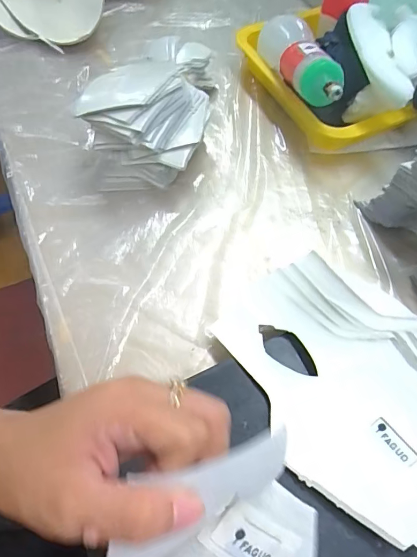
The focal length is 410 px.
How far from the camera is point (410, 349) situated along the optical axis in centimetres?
31.2

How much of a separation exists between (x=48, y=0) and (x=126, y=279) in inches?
19.74

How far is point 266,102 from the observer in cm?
55.5

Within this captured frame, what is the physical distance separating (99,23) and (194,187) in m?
0.367

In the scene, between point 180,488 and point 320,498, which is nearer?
point 180,488

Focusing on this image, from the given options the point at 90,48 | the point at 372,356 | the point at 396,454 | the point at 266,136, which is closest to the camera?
the point at 396,454

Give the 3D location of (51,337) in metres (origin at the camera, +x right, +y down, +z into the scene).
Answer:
(-0.149, 0.056, 0.386)

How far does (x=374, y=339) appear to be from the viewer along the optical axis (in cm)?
32.0

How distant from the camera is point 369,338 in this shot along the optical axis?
0.322 m

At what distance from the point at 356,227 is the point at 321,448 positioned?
0.239m

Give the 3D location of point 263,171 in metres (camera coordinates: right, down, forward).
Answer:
(0.064, -0.125, 0.476)

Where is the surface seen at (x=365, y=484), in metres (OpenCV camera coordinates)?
(0.108, 0.142, 0.281)

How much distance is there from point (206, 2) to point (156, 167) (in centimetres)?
42.8

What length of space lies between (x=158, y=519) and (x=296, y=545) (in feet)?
0.386

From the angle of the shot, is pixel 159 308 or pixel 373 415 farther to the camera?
pixel 159 308

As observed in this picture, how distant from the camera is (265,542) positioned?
224mm

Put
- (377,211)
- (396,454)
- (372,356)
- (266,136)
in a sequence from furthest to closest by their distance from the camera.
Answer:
(266,136) > (377,211) > (372,356) > (396,454)

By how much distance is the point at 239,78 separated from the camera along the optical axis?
1.879 feet

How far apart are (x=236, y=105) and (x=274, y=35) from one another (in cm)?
11.3

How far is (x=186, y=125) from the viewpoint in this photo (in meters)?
0.443

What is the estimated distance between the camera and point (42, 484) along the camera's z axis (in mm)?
168

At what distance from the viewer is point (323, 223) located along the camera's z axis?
441mm

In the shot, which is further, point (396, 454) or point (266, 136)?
point (266, 136)
